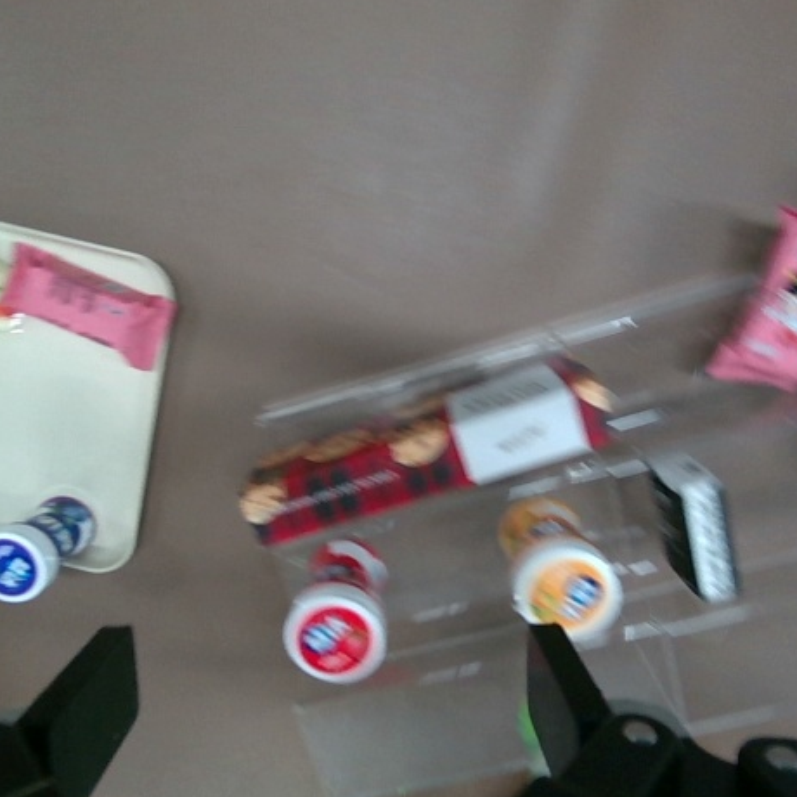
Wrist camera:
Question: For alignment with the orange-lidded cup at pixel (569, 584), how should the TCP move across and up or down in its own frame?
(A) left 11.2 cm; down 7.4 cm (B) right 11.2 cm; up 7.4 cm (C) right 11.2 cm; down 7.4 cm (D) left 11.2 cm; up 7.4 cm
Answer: C

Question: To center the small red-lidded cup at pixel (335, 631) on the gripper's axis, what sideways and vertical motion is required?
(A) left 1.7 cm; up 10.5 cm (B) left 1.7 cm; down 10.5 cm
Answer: B

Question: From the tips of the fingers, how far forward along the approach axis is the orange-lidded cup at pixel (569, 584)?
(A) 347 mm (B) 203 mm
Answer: B

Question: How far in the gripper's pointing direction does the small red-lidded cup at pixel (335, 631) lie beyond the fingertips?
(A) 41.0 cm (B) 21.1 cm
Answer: B

